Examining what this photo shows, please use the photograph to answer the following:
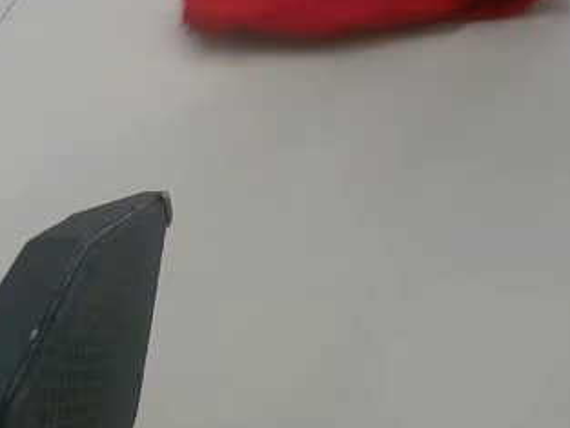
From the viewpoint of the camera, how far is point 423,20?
38.3cm

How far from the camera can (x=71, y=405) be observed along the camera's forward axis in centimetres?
6.9

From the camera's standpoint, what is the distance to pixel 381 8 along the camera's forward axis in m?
0.378

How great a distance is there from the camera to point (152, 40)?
16.64 inches

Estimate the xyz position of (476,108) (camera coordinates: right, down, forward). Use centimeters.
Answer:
(8.9, -4.9, 32.8)

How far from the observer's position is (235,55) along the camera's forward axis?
15.49 inches

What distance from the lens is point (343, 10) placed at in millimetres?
381

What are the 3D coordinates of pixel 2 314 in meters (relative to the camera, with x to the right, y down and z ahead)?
(-0.025, 0.009, 0.068)

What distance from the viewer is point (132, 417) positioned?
0.285ft

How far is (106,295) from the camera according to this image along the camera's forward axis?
7.8cm

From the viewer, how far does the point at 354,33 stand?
1.271 feet

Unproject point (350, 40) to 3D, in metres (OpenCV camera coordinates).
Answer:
(0.036, -0.094, 0.382)
